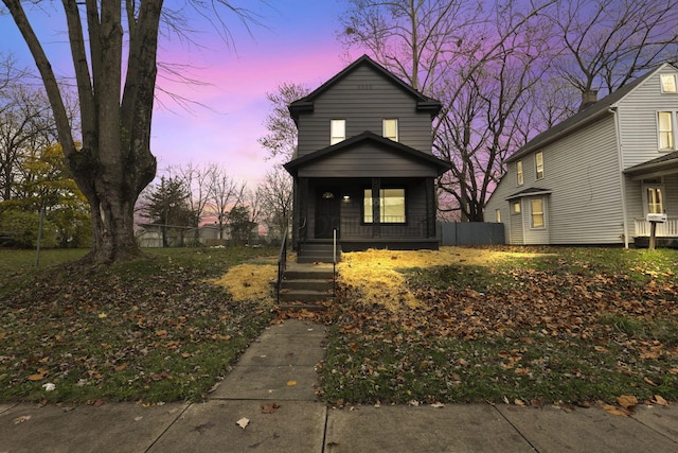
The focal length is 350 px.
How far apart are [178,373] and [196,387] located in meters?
0.48

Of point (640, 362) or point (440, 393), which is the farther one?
point (640, 362)

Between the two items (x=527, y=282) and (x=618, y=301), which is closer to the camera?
(x=618, y=301)

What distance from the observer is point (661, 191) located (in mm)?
14867

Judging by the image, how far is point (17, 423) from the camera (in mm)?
3188

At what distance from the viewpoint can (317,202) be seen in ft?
50.3

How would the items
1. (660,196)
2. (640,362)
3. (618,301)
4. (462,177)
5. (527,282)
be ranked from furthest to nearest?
1. (462,177)
2. (660,196)
3. (527,282)
4. (618,301)
5. (640,362)

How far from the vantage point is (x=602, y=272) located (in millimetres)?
8852

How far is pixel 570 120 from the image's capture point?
19.8 m

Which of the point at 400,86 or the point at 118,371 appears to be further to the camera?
the point at 400,86

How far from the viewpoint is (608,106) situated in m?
15.0

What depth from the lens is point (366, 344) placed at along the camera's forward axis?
5102mm

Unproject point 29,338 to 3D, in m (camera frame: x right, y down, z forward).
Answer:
(-4.63, 1.68, 5.20)

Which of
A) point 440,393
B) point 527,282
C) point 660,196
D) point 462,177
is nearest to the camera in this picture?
point 440,393

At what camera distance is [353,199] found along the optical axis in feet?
50.3

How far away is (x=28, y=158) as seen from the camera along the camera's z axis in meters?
22.2

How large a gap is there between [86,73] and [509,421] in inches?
458

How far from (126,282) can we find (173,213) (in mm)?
33911

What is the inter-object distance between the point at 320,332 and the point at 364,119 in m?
11.6

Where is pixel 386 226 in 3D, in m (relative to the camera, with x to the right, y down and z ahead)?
(2.03, 0.00, 14.96)

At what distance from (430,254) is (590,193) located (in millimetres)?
10582

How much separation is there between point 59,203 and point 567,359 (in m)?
26.4

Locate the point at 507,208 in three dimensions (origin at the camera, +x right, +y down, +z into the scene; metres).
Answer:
(11.60, -1.24, 23.86)
